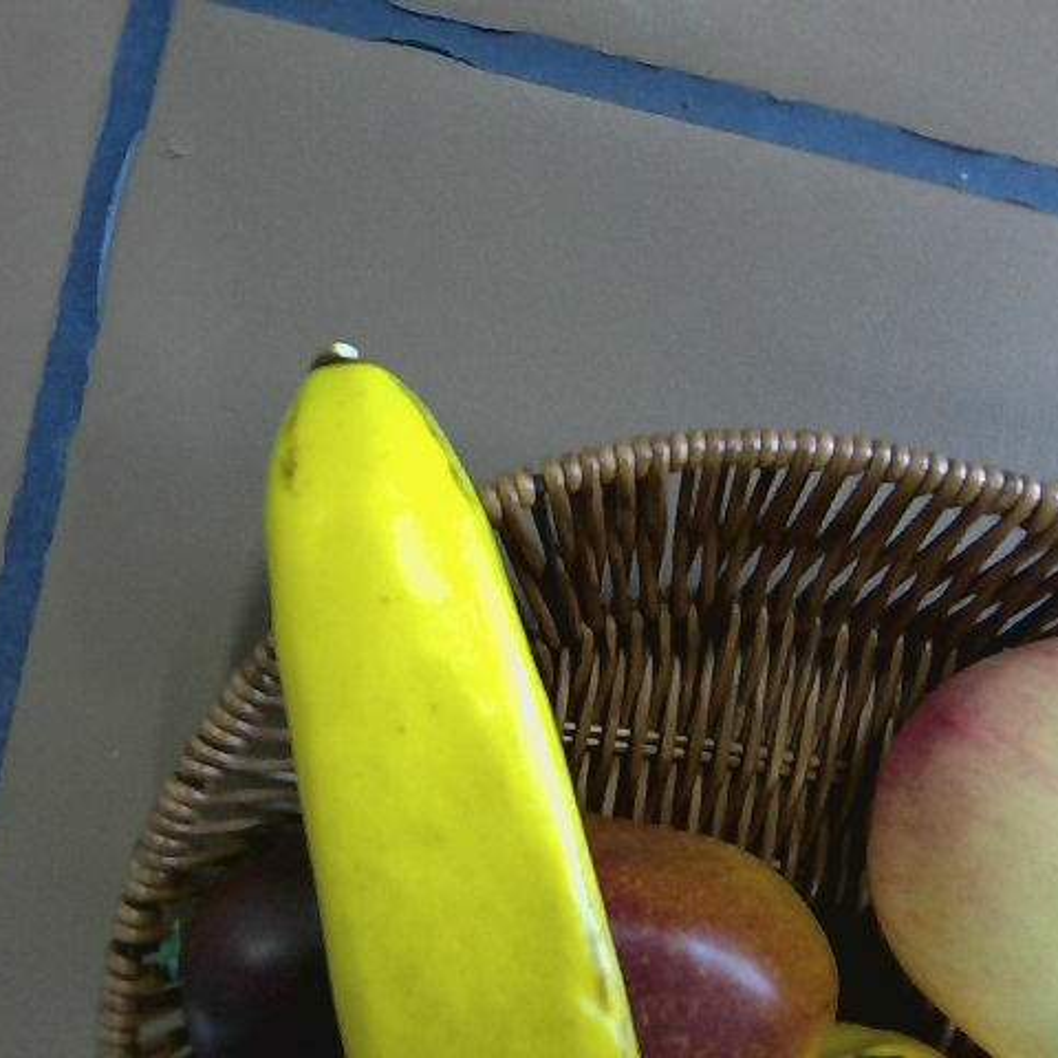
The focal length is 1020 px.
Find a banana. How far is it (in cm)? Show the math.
Pixel: (466, 926)
Opposite edges: (295, 743), (540, 689)
Size in the image = sqrt((540 - 295)^2 + (743 - 689)^2) = 251 px
True size: about 3.4 cm
Distance from the camera = focal length * true size / size in the image = 1020 * 3.4 / 251 = 13.8 cm
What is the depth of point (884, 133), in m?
0.218
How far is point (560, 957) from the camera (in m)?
0.129
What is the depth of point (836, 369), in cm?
22.2
